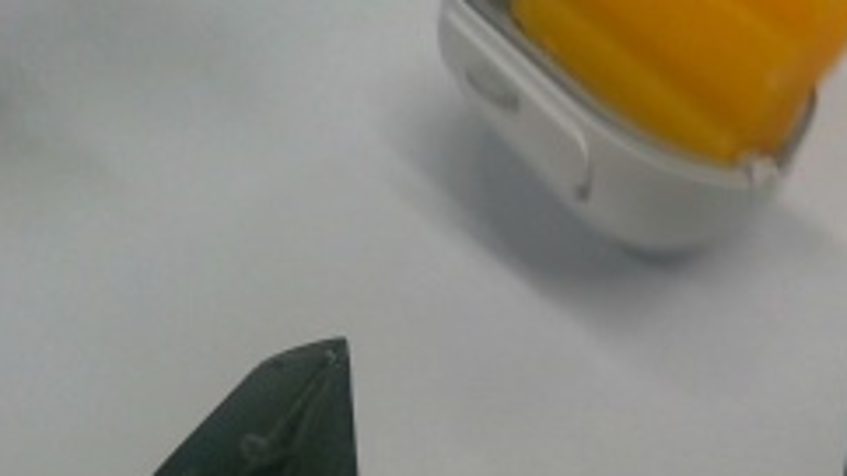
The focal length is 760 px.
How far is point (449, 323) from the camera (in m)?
0.25
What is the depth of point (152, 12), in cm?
34.4
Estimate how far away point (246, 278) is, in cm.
25.9
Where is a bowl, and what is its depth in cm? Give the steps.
Location: (593, 166)
Edge pixels: (439, 40), (766, 192)
Span in the image = √((766 - 439)² + (192 - 40)²) = 361 px
Physical span ≈ 11.2 cm
Depth = focal length · physical span / span in the image = 760 · 11.2 / 361 = 23.6 cm
